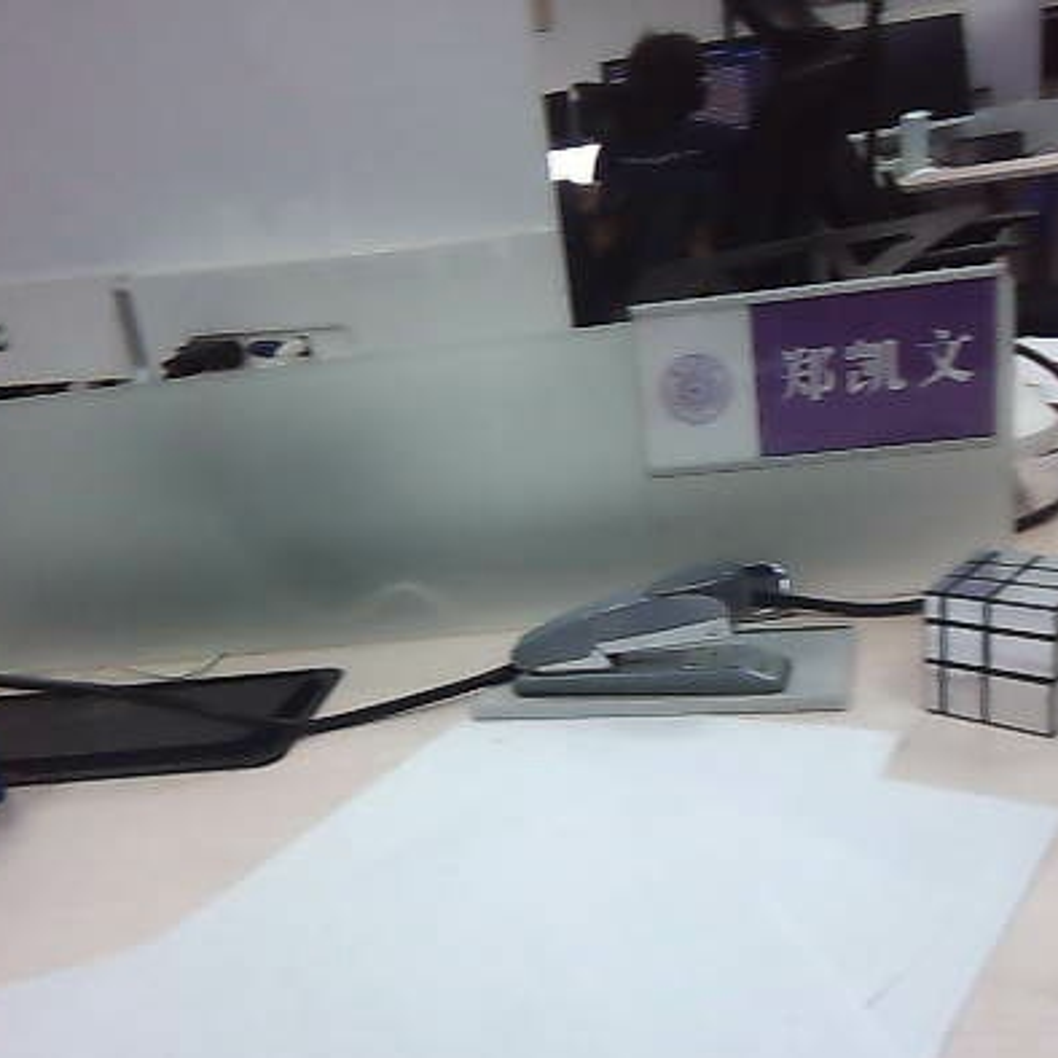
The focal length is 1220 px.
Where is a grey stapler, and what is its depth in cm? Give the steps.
Location: (659, 637)
Edges: (650, 584), (651, 694)
Apparent size = sqrt((651 - 650)^2 + (694 - 584)^2) = 110 px
Real size ≈ 5.3 cm
Distance = focal length * real size / apparent size = 1220 * 5.3 / 110 = 58.8 cm
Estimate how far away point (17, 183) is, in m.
0.83
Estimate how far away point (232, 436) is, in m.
0.68
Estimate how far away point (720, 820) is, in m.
0.47
